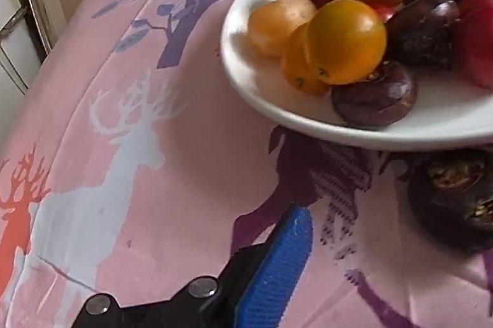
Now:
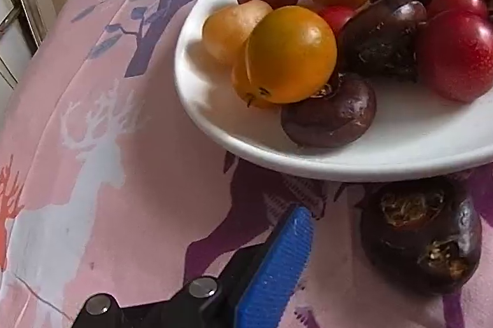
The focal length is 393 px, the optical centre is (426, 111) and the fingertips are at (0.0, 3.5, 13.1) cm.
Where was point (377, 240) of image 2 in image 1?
[428, 201]
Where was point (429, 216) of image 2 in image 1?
[473, 180]
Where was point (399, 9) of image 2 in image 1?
[438, 7]
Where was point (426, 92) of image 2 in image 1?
[460, 79]
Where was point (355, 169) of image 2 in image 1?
[411, 136]
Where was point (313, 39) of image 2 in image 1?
[368, 28]
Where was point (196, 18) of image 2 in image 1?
[239, 11]
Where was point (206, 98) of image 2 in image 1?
[255, 83]
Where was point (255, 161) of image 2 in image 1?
[314, 134]
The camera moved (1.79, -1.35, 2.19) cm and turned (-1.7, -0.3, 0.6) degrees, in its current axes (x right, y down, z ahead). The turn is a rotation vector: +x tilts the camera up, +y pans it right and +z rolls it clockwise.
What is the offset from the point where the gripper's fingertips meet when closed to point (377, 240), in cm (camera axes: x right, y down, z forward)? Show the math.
In image 1: (428, 201)
Lens distortion: small
With the camera's turn undone = (428, 201) rotated by (1.7, 0.3, -0.6) degrees = (431, 189)
Parallax in x = 431 - 377 = 54 px
Pixels from centre = 431 - 426 = 5 px
Depth = (focal length * move right - pixels from centre * move ahead) / parallax = (393 * 1.79 - 5 * 2.19) / 54 = (703.47 - 10.95) / 54 = 692.52 / 54 = 12.8 cm
Right of the camera: about -1.7 cm
Down from the camera: about 4.4 cm
Offset = (right, down, depth) - fingertips = (-1.7, 4.4, 12.8) - (0.0, 3.5, 13.1) = (-1.7, 0.9, -0.3) cm
If I closed now, would that point be between the fingertips? yes
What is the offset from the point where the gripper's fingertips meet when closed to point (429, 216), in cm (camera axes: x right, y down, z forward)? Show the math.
In image 1: (473, 180)
Lens distortion: small
With the camera's turn undone = (473, 180) rotated by (1.7, 0.3, -0.6) degrees = (476, 168)
Parallax in y = 168 - 216 = -48 px
Pixels from centre = 168 - 111 = 57 px
Depth = (focal length * move down - pixels from centre * move ahead) / parallax = (393 * (-1.35) - 57 * 2.19) / (-48) = (-530.55 - 124.83) / (-48) = -655.38 / (-48) = 13.7 cm
Right of the camera = (x - centre x) * depth / focal length = (429 - 426) * 13.7 / 393 = 0.1 cm
Down from the camera = (y - centre y) * depth / focal length = (216 - 111) * 13.7 / 393 = 3.7 cm
Offset = (right, down, depth) - fingertips = (0.1, 3.7, 13.7) - (0.0, 3.5, 13.1) = (0.1, 0.2, 0.6) cm
If I closed now, would that point be between the fingertips? maybe
